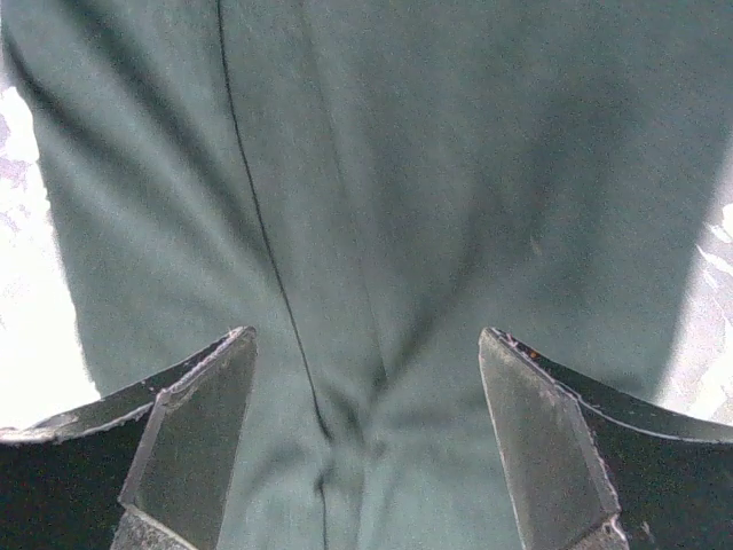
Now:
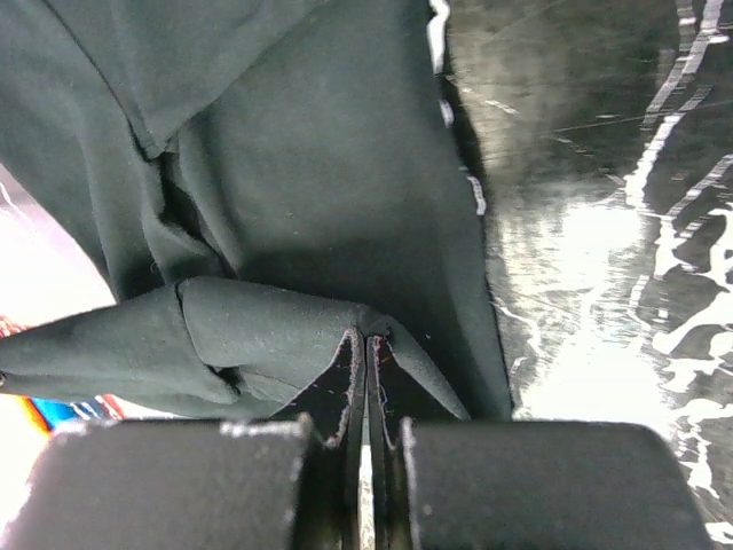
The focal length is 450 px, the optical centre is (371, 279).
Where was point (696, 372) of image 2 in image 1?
out of view
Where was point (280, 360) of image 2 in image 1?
out of view
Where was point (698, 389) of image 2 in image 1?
out of view
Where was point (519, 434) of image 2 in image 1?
on the gripper
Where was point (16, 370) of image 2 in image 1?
out of view
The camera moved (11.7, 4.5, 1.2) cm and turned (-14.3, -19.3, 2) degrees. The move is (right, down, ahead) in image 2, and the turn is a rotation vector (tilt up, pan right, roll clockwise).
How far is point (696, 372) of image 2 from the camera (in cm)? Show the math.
In image 1: out of view, so can't triangulate
Depth by eye: about 15.9 cm
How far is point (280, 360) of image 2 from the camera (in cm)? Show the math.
In image 1: out of view, so can't triangulate
Depth by eye: about 21.8 cm
